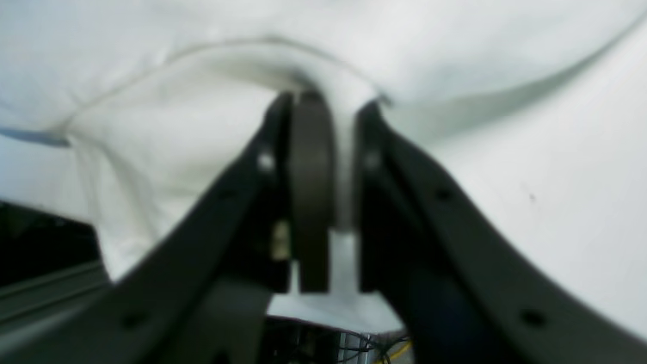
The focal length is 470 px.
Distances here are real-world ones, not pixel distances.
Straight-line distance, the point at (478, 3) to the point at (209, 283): 9.5 cm.
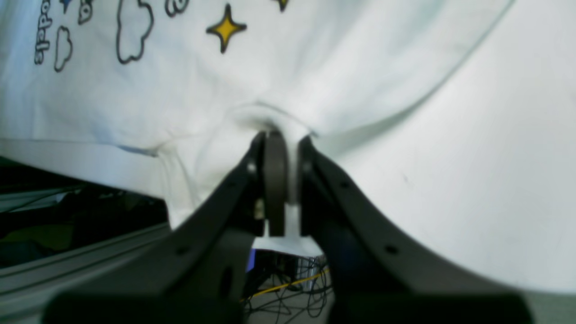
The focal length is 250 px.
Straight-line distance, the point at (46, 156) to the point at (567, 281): 39.4 cm.
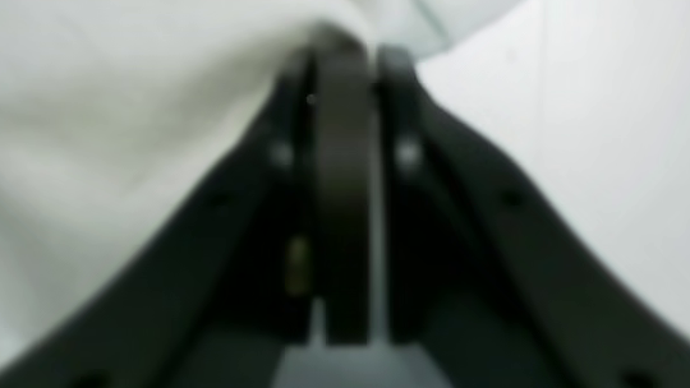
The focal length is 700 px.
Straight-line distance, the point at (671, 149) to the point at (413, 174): 5.3 cm.
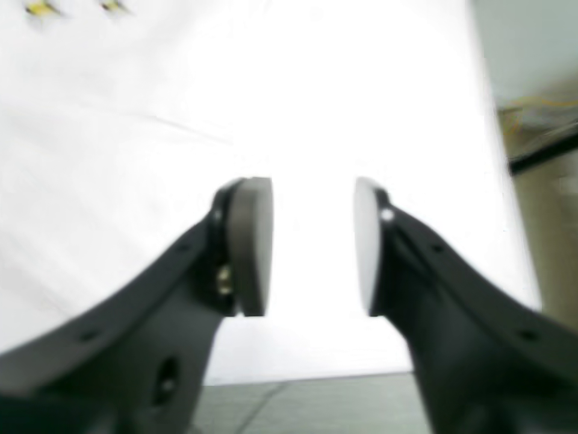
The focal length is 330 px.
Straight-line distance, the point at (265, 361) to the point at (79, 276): 12.4 cm.
